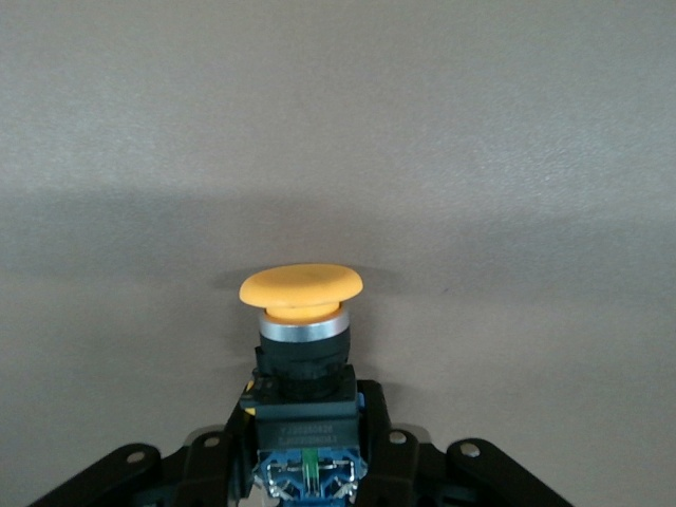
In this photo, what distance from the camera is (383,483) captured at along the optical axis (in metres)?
0.090

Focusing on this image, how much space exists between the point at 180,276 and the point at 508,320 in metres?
0.123

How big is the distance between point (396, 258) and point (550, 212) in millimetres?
58

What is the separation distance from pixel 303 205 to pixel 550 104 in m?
0.093

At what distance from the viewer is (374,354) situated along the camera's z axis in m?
0.154

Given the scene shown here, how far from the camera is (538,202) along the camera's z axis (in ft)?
0.480

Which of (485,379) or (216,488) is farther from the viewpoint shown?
(485,379)

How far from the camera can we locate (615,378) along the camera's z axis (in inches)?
6.16

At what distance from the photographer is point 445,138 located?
14.3 centimetres

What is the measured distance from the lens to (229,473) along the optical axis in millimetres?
104

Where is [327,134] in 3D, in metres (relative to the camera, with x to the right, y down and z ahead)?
(-0.004, -0.042, 0.142)

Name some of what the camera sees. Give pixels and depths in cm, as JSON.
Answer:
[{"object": "button", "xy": [302, 349], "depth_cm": 12.6}]

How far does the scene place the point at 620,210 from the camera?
0.483 ft

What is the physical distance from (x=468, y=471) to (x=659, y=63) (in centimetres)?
14.8

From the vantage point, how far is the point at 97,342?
15.2 centimetres

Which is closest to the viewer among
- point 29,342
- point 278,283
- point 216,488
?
point 216,488

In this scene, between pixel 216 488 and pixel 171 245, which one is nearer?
pixel 216 488

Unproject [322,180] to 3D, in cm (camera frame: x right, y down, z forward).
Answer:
(-0.6, -2.6, 14.4)
